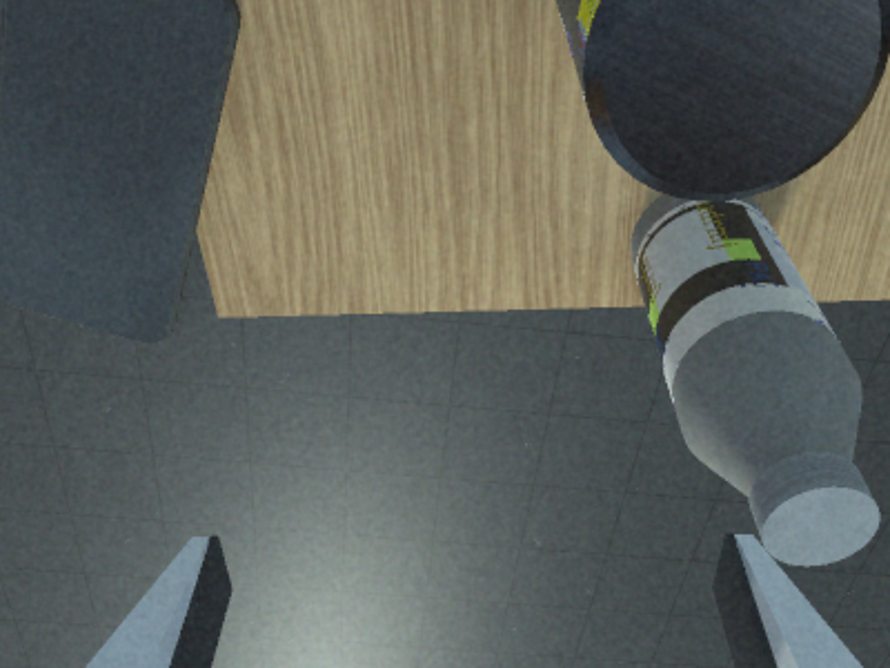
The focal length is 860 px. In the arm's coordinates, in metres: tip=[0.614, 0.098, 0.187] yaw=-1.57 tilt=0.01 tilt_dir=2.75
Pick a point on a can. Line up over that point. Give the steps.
Can: at (715, 16)
Going straight down, the gripper lands at: (472, 105)
Offset right in the picture ≈ 0.050 m
Offset up in the picture ≈ 0.063 m
Picture right, in the arm's axes = (cos(yaw), sin(yaw)) = (cos(-1.57), sin(-1.57)) = (0.001, -1.000)
Picture up, in the arm's axes = (-sin(yaw), cos(yaw)) = (1.000, 0.001)
Move = offset right × picture right + offset up × picture up = 0.050 × (0.001, -1.000) + 0.063 × (1.000, 0.001) = (0.063, -0.050) m
Target = tip + move = (0.614, 0.098) + (0.063, -0.050) = (0.677, 0.048) m
Distance to move = √(0.063² + (-0.050)²) = 0.080 m
Lined up to begin with (within 0.02 m)? 0.080 ≥ 0.02, so no
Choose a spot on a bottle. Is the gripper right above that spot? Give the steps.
Bottle: at (755, 372)
Going straight down, the gripper lands at: (472, 105)
Offset right in the picture ≈ 0.079 m
Offset up in the picture ≈ -0.036 m
Picture right, in the arm's axes = (cos(yaw), sin(yaw)) = (cos(-1.57), sin(-1.57)) = (0.001, -1.000)
Picture up, in the arm's axes = (-sin(yaw), cos(yaw)) = (1.000, 0.001)
Move = offset right × picture right + offset up × picture up = 0.079 × (0.001, -1.000) + (-0.036) × (1.000, 0.001) = (-0.036, -0.079) m
Target = tip + move = (0.614, 0.098) + (-0.036, -0.079) = (0.578, 0.019) m
Distance to move = √((-0.036)² + (-0.079)²) = 0.087 m
Lined up (within 0.02 m)? 0.087 ≥ 0.02, so no
